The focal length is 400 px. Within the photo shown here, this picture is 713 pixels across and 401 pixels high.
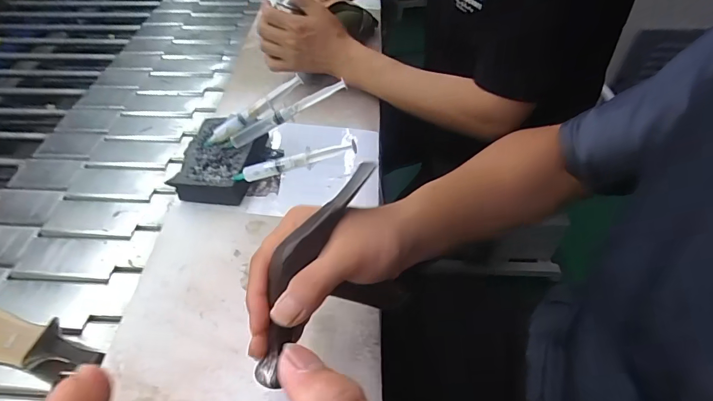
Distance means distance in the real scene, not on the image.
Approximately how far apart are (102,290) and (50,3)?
0.970 meters

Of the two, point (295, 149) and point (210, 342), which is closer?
point (210, 342)

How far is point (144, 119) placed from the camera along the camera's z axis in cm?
68.8

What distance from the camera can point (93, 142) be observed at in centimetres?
65.0

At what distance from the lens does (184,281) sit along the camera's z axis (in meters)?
0.414

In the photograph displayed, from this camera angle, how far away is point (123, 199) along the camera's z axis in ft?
1.864

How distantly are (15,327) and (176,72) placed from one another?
20.90 inches

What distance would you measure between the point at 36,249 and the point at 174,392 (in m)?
0.320

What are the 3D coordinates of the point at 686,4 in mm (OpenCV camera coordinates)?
(937, -556, 1135)

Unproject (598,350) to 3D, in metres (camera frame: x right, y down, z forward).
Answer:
(0.220, 0.137, 0.364)

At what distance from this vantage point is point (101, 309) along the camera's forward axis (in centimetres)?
45.6

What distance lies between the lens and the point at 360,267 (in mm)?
272

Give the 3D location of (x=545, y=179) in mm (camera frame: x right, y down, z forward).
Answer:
(181, -20, 383)

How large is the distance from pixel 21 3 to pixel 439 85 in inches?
44.64

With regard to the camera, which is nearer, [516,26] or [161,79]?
[516,26]

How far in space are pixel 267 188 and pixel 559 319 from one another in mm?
370

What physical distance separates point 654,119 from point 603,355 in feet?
0.672

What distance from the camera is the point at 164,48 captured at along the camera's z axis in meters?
0.856

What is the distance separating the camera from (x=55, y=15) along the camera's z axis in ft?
3.257

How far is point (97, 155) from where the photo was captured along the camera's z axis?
629 millimetres

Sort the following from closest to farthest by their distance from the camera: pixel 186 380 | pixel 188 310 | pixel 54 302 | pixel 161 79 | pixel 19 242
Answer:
pixel 186 380, pixel 188 310, pixel 54 302, pixel 19 242, pixel 161 79

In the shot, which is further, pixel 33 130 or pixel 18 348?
pixel 33 130

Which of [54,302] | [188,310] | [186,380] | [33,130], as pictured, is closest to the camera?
[186,380]
